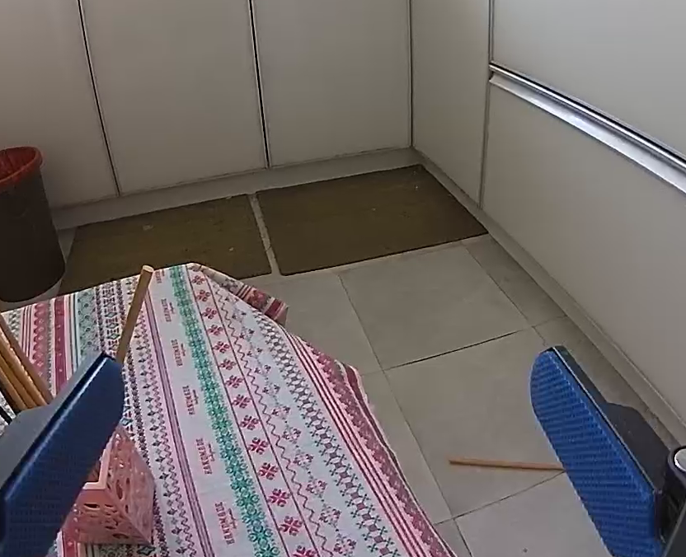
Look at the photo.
which is nearer, point x=222, y=15 or the holder at x=115, y=496
Options: point x=222, y=15 | the holder at x=115, y=496
-> the holder at x=115, y=496
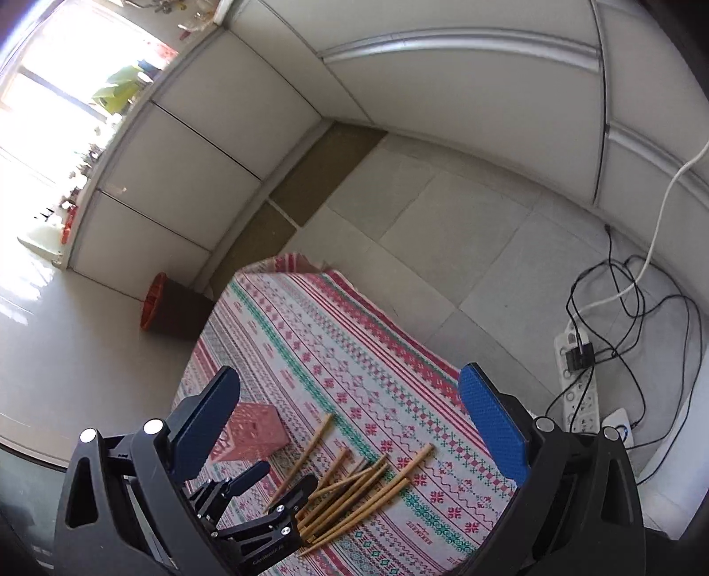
which is nearer, the basket at x=252, y=432 or point x=264, y=144
Options: the basket at x=252, y=432 | point x=264, y=144
-> the basket at x=252, y=432
